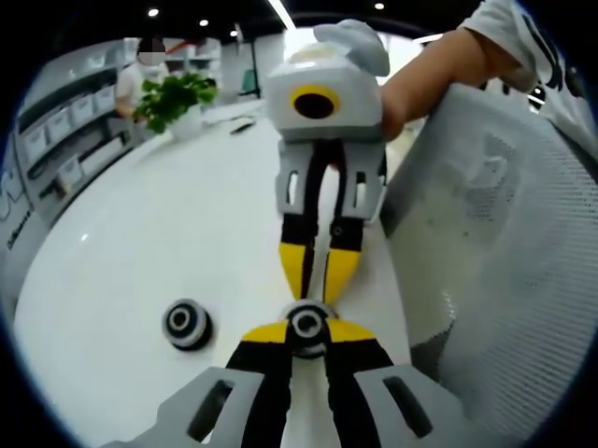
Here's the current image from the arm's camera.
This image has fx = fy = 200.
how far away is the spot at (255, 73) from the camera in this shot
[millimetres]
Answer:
1477 millimetres
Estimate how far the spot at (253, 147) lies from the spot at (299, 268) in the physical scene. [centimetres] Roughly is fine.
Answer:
38 centimetres
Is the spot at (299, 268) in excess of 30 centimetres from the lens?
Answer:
No
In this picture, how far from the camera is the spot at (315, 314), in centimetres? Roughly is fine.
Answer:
13 centimetres
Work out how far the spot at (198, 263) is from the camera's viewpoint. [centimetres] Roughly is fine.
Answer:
19 centimetres
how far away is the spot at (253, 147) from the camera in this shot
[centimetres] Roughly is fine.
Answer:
43 centimetres
